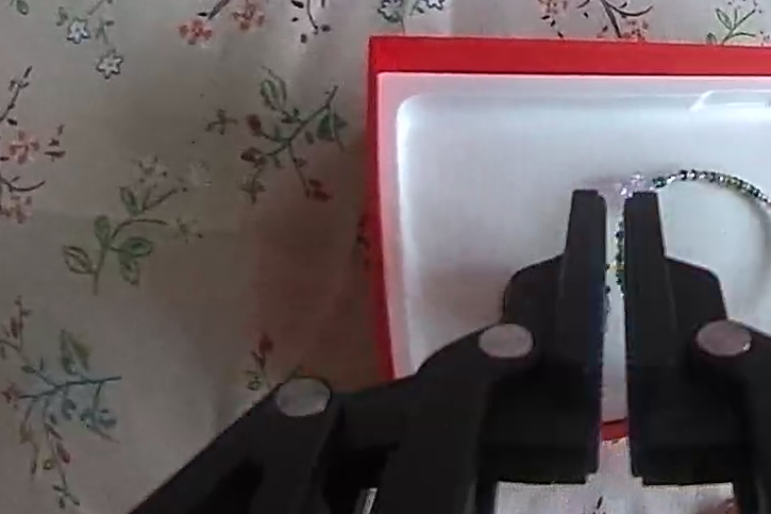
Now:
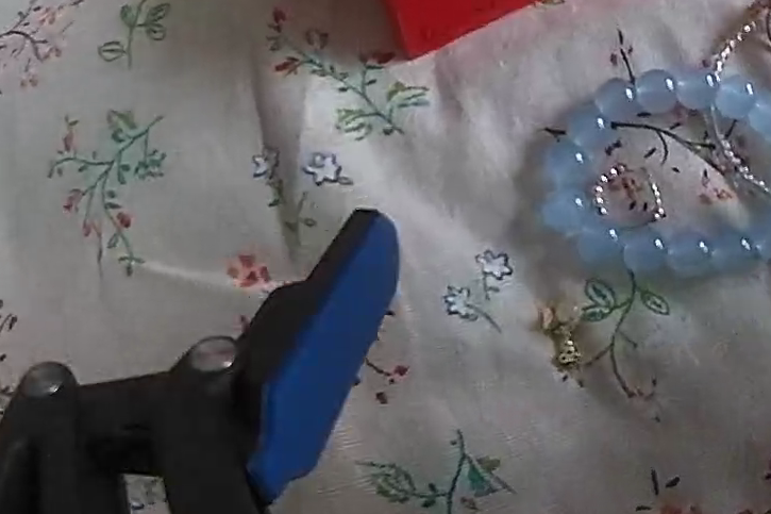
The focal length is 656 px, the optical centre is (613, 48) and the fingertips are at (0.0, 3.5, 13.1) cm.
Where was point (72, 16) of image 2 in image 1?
[45, 172]
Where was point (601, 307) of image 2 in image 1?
out of view
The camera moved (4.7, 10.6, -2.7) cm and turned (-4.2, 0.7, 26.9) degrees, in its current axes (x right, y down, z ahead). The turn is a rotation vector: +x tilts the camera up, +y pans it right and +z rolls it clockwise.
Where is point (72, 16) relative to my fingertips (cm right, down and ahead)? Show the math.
Same point in image 1: (45, 172)
Lens distortion: too large to triangulate
Depth: about 16.2 cm
Right of the camera: about -17.9 cm
Down from the camera: about -1.0 cm
From the fingertips = (right, down, depth) - fingertips = (-17.9, -1.0, 16.2) - (0.0, 3.5, 13.1) = (-17.9, -4.5, 3.1) cm
Between the fingers? no
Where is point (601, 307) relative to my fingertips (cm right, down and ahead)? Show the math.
Same point in image 1: out of view, so can't triangulate
Depth: about 14.6 cm
Right of the camera: about -0.3 cm
Down from the camera: about 6.1 cm
From the fingertips = (right, down, depth) - fingertips = (-0.3, 6.1, 14.6) - (0.0, 3.5, 13.1) = (-0.3, 2.6, 1.5) cm
Between the fingers? no
